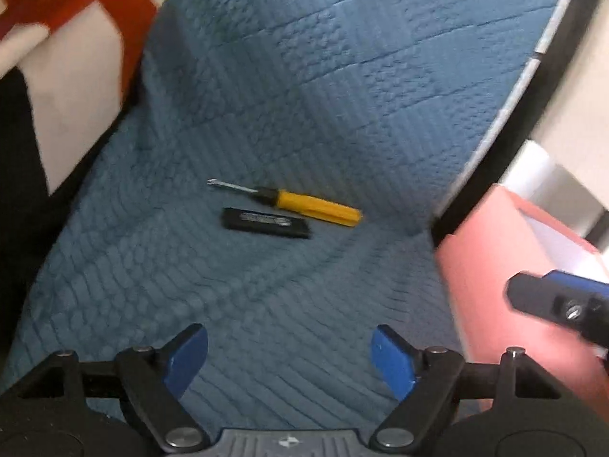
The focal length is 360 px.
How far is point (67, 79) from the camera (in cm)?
17.6
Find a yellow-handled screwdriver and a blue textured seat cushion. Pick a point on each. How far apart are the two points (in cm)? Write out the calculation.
Yellow-handled screwdriver: pixel (313, 207), depth ≈ 36.2 cm
Blue textured seat cushion: pixel (351, 76), depth ≈ 30.5 cm
Offset across the image ≈ 12.4 cm
Depth offset = 36.2 - 30.5 = 5.7 cm
Total distance = sqrt(offset across the image^2 + depth offset^2) = sqrt(12.4^2 + 5.7^2) = 13.6 cm
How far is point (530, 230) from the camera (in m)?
0.295
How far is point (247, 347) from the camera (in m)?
0.239
